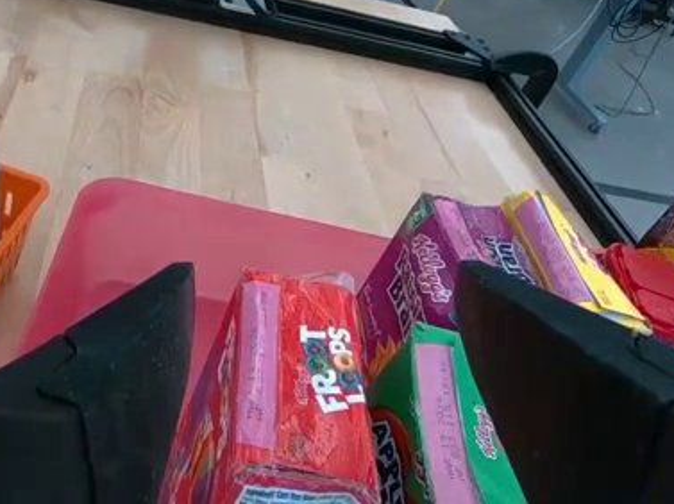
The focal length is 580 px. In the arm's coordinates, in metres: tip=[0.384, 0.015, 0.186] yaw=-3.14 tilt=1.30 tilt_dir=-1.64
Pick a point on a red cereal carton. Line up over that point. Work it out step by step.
Red cereal carton: pixel (274, 426)
Where the gripper would land: (244, 461)
Gap right in the image ≈ 0.007 m
Gap up in the image ≈ 0.010 m
Image right, in the arm's axes = (cos(yaw), sin(yaw)) = (cos(-3.14), sin(-3.14)) = (-1.000, -0.002)
Image up, in the arm's axes = (-sin(yaw), cos(yaw)) = (0.002, -1.000)
Move = gap right × image right + gap up × image up = 0.007 × (-1.000, -0.002) + 0.010 × (0.002, -1.000) = (-0.007, -0.010) m
Goal = tip + move = (0.384, 0.015) + (-0.007, -0.010) = (0.377, 0.005) m
Distance to move = √((-0.007)² + (-0.010)²) = 0.012 m
Lined up already (within 0.02 m)? 0.012 < 0.02, so yes
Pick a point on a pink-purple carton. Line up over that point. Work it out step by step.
Pink-purple carton: pixel (453, 233)
Where the gripper would land: (244, 461)
Gap right in the image ≈ 0.084 m
Gap up in the image ≈ 0.107 m
Image right, in the arm's axes = (cos(yaw), sin(yaw)) = (cos(-3.14), sin(-3.14)) = (-1.000, -0.002)
Image up, in the arm's axes = (-sin(yaw), cos(yaw)) = (0.002, -1.000)
Move = gap right × image right + gap up × image up = 0.084 × (-1.000, -0.002) + 0.107 × (0.002, -1.000) = (-0.084, -0.107) m
Goal = tip + move = (0.384, 0.015) + (-0.084, -0.107) = (0.300, -0.092) m
Distance to move = √((-0.084)² + (-0.107)²) = 0.136 m
Lined up already (within 0.02 m)? 0.136 ≥ 0.02, so no
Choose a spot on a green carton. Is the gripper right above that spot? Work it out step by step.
Green carton: pixel (440, 456)
Where the gripper would land: (244, 461)
Gap right in the image ≈ 0.058 m
Gap up in the image ≈ 0.010 m
Image right, in the arm's axes = (cos(yaw), sin(yaw)) = (cos(-3.14), sin(-3.14)) = (-1.000, -0.002)
Image up, in the arm's axes = (-sin(yaw), cos(yaw)) = (0.002, -1.000)
Move = gap right × image right + gap up × image up = 0.058 × (-1.000, -0.002) + 0.010 × (0.002, -1.000) = (-0.058, -0.010) m
Goal = tip + move = (0.384, 0.015) + (-0.058, -0.010) = (0.326, 0.005) m
Distance to move = √((-0.058)² + (-0.010)²) = 0.059 m
Lined up (within 0.02 m)? 0.059 ≥ 0.02, so no
